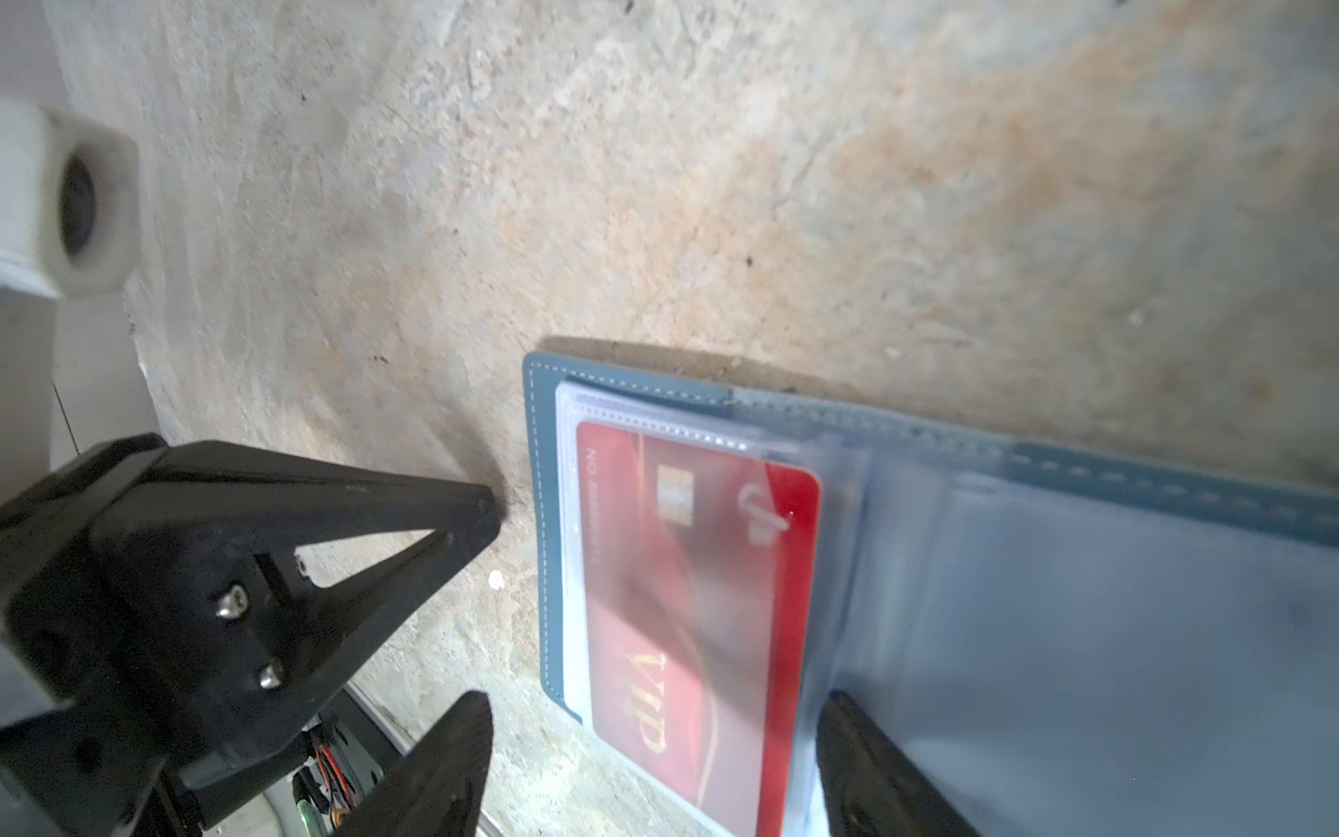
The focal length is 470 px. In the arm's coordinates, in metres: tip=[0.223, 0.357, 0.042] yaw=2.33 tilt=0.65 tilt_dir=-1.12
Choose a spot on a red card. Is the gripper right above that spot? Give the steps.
Red card: at (696, 593)
Spot straight below the gripper: (678, 676)
Offset right in the image ≈ 0.004 m
Offset up in the image ≈ 0.021 m
Image right, in the arm's axes = (cos(yaw), sin(yaw)) = (cos(2.33), sin(2.33)) = (-0.688, 0.725)
Image up, in the arm's axes = (-sin(yaw), cos(yaw)) = (-0.725, -0.688)
Move = offset right * image right + offset up * image up = 0.004 * (-0.688, 0.725) + 0.021 * (-0.725, -0.688) = (-0.018, -0.012) m
Goal = tip + move = (0.223, 0.357) + (-0.018, -0.012) = (0.205, 0.345) m
Distance to move = sqrt((-0.018)^2 + (-0.012)^2) = 0.022 m
Lined up (within 0.02 m)? 0.022 >= 0.02, so no
